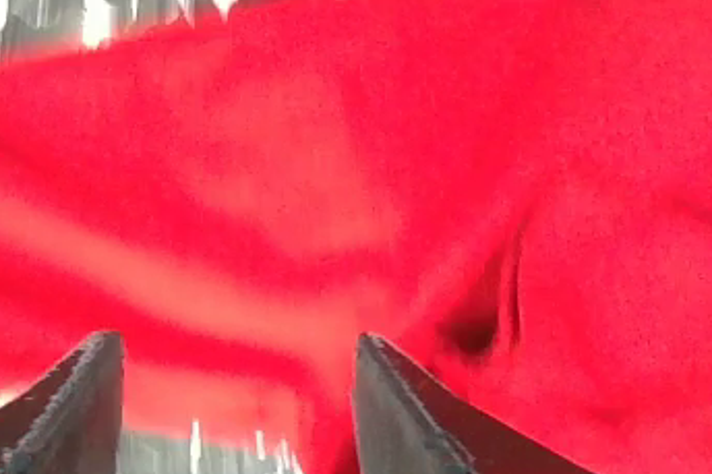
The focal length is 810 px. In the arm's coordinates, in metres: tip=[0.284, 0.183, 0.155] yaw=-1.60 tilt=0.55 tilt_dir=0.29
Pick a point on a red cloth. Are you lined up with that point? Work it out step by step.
Red cloth: at (582, 162)
Where the gripper would land: (316, 165)
Error right in the picture ≈ 0.084 m
Error up in the picture ≈ 0.008 m
Picture right, in the arm's axes = (cos(yaw), sin(yaw)) = (cos(-1.60), sin(-1.60)) = (-0.029, -1.000)
Picture up, in the arm's axes = (-sin(yaw), cos(yaw)) = (1.000, -0.029)
Move = error right × picture right + error up × picture up = 0.084 × (-0.029, -1.000) + 0.008 × (1.000, -0.029) = (0.006, -0.084) m
Target = tip + move = (0.284, 0.183) + (0.006, -0.084) = (0.290, 0.099) m
Distance to move = √(0.006² + (-0.084)²) = 0.084 m
Lined up (within 0.02 m)? 0.084 ≥ 0.02, so no
